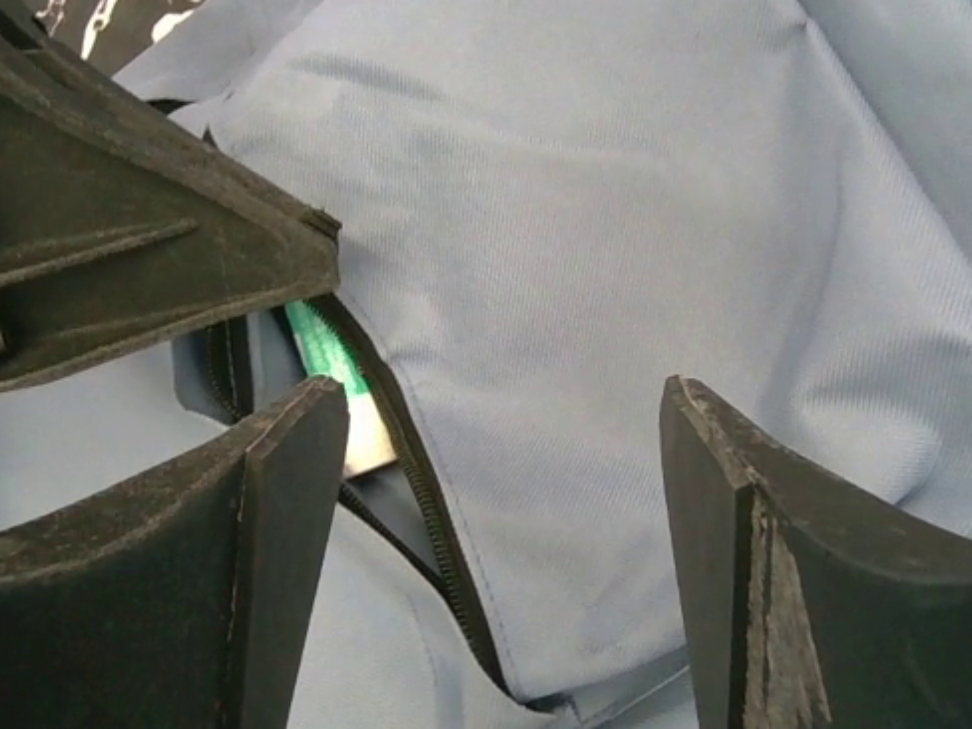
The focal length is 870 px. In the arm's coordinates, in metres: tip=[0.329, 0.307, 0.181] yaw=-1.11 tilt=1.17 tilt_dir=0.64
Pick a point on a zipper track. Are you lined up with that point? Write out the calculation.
Zipper track: pixel (451, 576)
Spot straight below the gripper: (626, 439)
Error right in the picture ≈ -0.049 m
Error up in the picture ≈ -0.034 m
Picture right, in the arm's axes = (cos(yaw), sin(yaw)) = (cos(-1.11), sin(-1.11)) = (0.445, -0.896)
Picture up, in the arm's axes = (-sin(yaw), cos(yaw)) = (0.896, 0.445)
Move = error right * picture right + error up * picture up = -0.049 * (0.445, -0.896) + (-0.034) * (0.896, 0.445) = (-0.052, 0.029) m
Target = tip + move = (0.329, 0.307) + (-0.052, 0.029) = (0.277, 0.336) m
Length of the move = sqrt((-0.052)^2 + 0.029^2) = 0.060 m
Lined up (within 0.02 m)? 0.060 >= 0.02, so no
